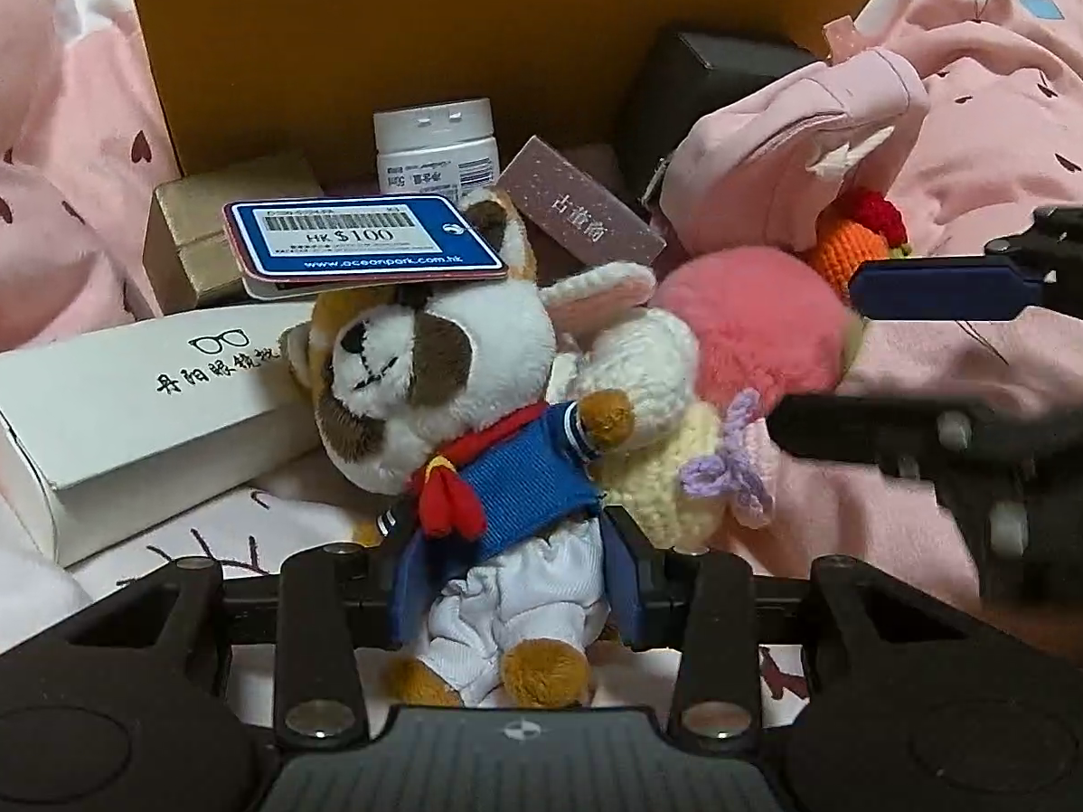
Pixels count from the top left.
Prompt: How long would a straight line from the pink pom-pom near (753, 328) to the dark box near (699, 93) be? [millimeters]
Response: 91

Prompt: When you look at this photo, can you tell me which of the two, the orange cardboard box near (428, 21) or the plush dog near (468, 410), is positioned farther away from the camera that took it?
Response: orange cardboard box

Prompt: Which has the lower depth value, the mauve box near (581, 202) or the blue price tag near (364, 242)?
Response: blue price tag

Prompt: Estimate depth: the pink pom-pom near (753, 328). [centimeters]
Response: 21.3

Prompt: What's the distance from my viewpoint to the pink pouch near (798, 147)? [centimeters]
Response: 21.9

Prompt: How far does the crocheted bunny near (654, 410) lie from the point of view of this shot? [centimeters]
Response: 17.3

